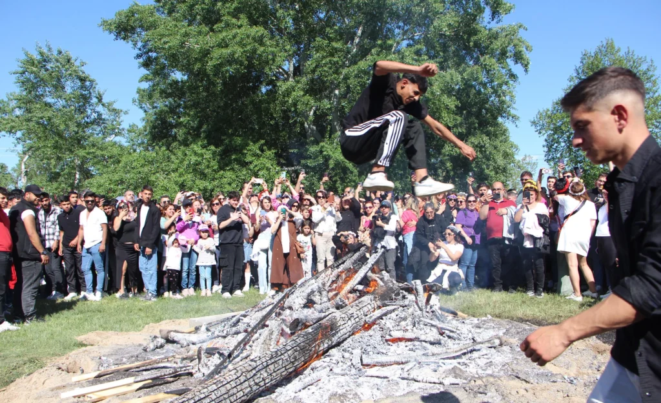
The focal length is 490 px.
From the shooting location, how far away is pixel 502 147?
19250 millimetres

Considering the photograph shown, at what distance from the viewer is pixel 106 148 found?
2861cm

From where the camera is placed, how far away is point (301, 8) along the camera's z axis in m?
20.0

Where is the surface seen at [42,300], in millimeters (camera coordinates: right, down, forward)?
(-5632, 1936, 9516)

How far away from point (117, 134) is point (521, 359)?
3413 centimetres

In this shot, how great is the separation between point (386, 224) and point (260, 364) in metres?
5.65

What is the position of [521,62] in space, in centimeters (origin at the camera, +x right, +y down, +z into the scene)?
(739, -537, 1888)

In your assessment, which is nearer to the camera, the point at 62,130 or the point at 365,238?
the point at 365,238

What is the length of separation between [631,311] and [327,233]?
846cm

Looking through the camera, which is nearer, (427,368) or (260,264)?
(427,368)

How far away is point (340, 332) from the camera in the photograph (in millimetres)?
5246

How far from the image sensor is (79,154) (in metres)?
28.8

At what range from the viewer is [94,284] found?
10.2m

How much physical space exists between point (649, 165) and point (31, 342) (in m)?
7.12

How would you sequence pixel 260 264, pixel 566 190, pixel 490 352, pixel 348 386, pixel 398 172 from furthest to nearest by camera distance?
pixel 398 172, pixel 260 264, pixel 566 190, pixel 490 352, pixel 348 386

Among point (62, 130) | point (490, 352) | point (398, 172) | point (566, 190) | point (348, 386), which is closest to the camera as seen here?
point (348, 386)

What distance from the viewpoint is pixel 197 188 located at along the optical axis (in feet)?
65.7

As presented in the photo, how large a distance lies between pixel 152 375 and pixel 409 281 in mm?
5941

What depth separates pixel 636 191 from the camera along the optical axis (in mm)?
1856

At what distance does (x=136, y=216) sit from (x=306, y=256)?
350 centimetres

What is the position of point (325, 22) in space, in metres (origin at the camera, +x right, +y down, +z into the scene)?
(-0.20, -7.28, 19.86)

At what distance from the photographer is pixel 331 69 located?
18.5 meters

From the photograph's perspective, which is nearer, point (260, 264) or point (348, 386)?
point (348, 386)
